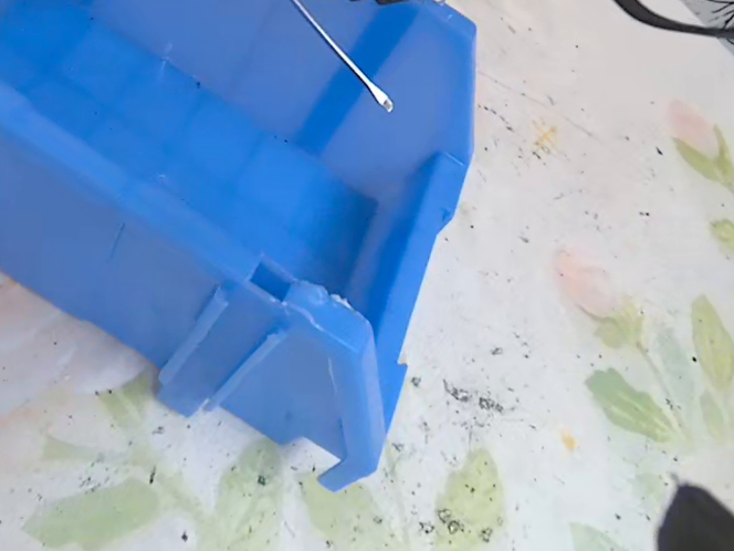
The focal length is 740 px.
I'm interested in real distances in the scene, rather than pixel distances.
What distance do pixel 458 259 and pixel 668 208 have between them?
0.175 meters

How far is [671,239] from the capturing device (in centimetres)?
48.1

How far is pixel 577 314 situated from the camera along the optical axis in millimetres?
421

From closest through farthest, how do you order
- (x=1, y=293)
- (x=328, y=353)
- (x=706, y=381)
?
(x=328, y=353)
(x=1, y=293)
(x=706, y=381)

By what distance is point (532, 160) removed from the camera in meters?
0.455

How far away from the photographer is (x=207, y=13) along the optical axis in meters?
0.326

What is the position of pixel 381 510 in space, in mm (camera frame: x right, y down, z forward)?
(4, 85, 328)

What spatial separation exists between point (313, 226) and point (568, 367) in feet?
0.484

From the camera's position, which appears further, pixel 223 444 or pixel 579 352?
pixel 579 352

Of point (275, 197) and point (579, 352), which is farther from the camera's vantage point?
point (579, 352)

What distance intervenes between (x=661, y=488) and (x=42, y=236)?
31.1cm

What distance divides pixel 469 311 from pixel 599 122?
0.615 ft

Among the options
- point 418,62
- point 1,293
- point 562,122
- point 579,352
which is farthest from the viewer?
point 562,122

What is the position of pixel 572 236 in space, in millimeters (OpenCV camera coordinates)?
(115, -25, 443)

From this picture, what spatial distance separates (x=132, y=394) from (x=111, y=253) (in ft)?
0.245

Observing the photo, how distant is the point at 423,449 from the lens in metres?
0.347

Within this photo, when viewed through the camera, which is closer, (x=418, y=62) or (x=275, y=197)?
(x=418, y=62)

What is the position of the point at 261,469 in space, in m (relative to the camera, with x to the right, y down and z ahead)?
(-0.043, 0.068, 0.310)

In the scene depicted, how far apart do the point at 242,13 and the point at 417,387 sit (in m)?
0.177

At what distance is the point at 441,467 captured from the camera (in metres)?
0.348

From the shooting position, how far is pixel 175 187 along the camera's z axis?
13.19 inches

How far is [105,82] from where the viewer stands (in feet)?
1.106

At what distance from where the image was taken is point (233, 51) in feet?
1.109
